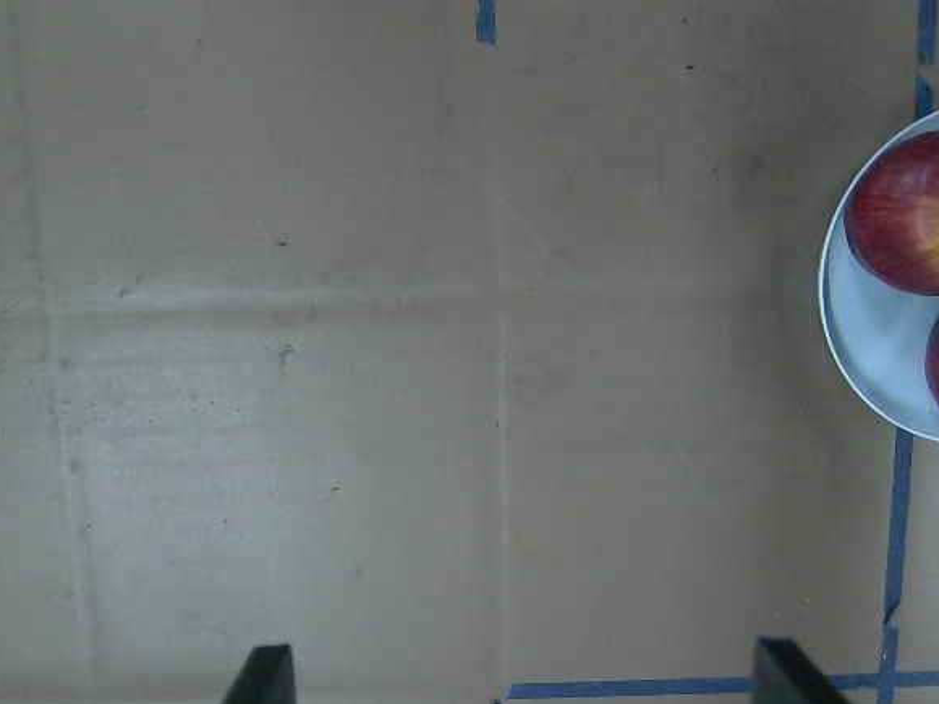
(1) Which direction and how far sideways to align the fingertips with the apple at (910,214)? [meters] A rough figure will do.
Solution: 0.19m right
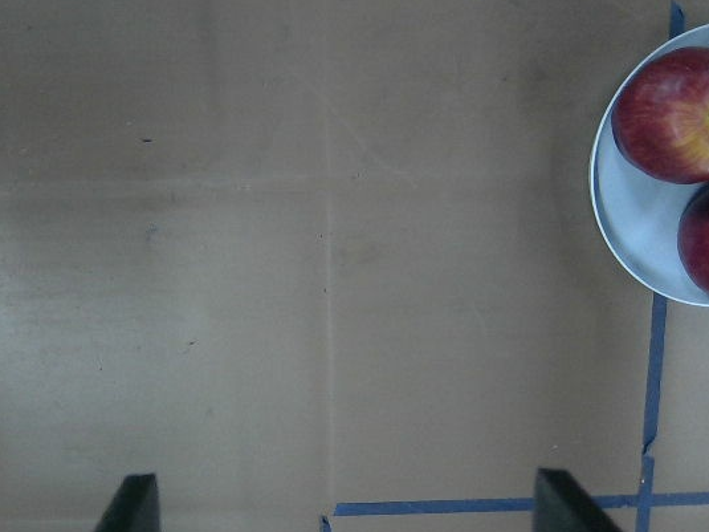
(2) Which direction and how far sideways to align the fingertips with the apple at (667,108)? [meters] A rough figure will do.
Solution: 0.19m right
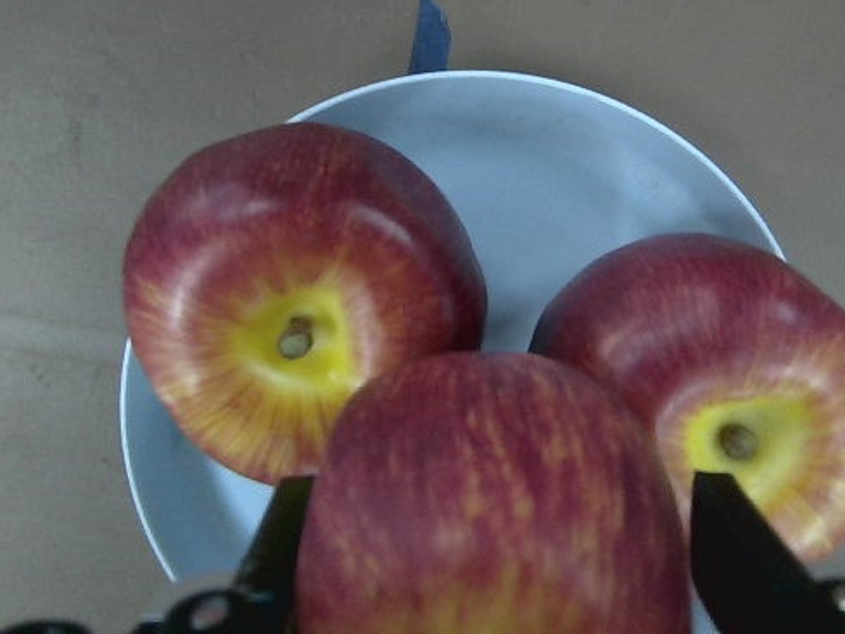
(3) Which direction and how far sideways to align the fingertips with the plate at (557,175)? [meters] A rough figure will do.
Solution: 0.02m right
